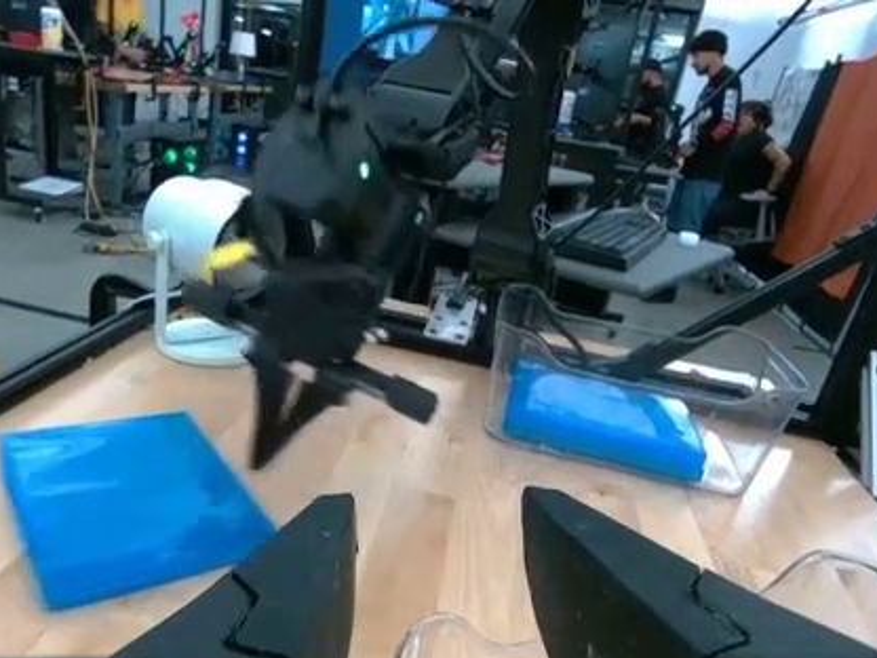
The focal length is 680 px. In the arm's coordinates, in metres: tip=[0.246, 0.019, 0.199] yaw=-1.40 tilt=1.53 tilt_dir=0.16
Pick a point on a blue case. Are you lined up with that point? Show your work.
Blue case: at (140, 515)
Where the gripper would land, going straight down: below the image
Error right in the image ≈ -0.124 m
Error up in the image ≈ 0.269 m
Image right, in the arm's axes = (cos(yaw), sin(yaw)) = (cos(-1.40), sin(-1.40)) = (0.170, -0.985)
Image up, in the arm's axes = (-sin(yaw), cos(yaw)) = (0.985, 0.170)
Move = error right × image right + error up × image up = -0.124 × (0.170, -0.985) + 0.269 × (0.985, 0.170) = (0.244, 0.168) m
Target = tip + move = (0.246, 0.019) + (0.244, 0.168) = (0.490, 0.187) m
Length of the move = √(0.244² + 0.168²) = 0.296 m
Lined up (within 0.02 m)? 0.296 ≥ 0.02, so no
